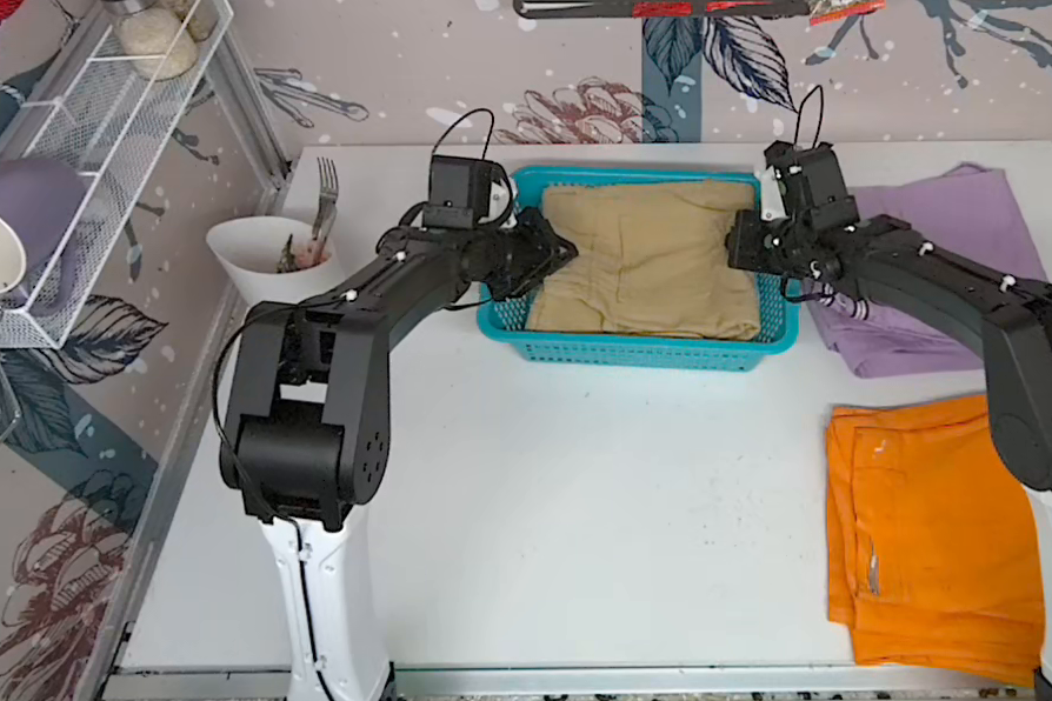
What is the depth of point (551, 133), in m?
1.262
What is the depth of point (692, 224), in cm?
103.7
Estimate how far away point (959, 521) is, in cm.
83.5
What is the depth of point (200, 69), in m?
0.882
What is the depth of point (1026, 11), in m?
1.134
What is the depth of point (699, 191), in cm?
105.5
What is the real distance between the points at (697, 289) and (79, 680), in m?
0.745
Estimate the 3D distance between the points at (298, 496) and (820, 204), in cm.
51.9
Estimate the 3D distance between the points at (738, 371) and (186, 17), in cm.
69.9
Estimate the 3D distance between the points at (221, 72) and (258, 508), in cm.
74.9
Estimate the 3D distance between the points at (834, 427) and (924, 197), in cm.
40.5
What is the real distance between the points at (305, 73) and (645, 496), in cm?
73.5
